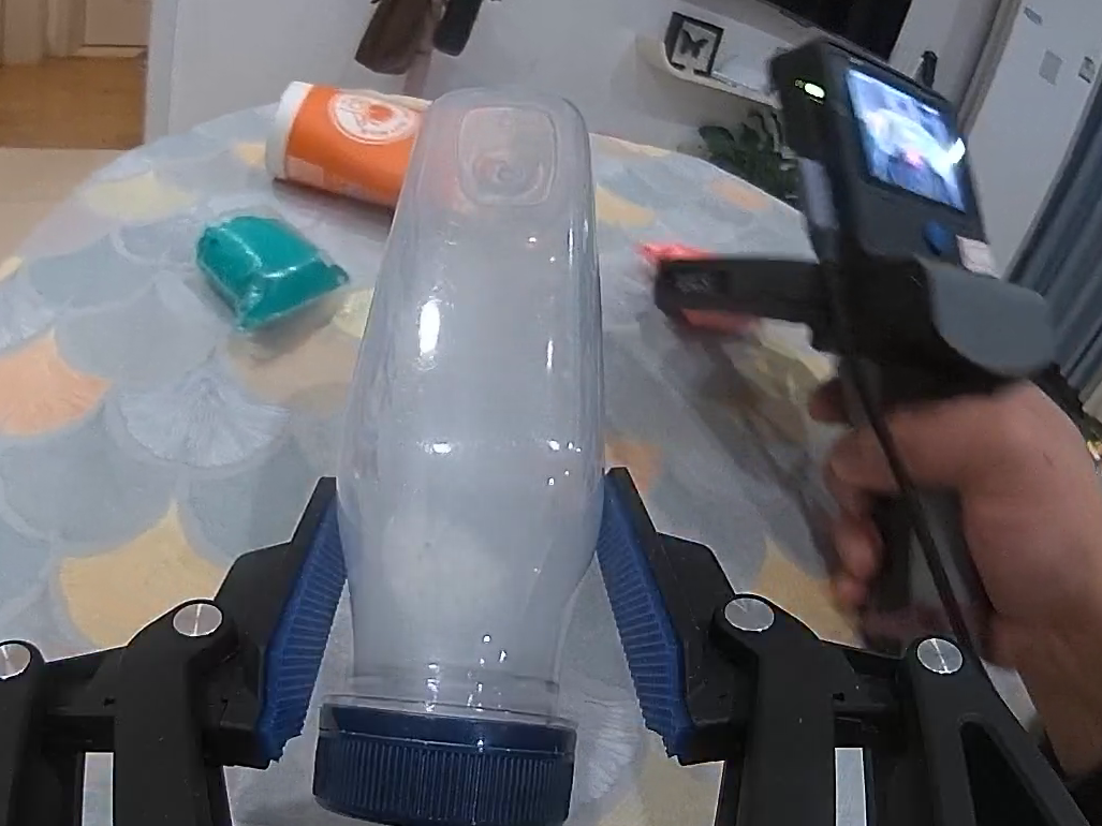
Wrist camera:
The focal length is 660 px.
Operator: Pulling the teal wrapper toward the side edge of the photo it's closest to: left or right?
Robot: left
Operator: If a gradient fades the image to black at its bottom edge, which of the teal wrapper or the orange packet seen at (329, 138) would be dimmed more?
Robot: the teal wrapper
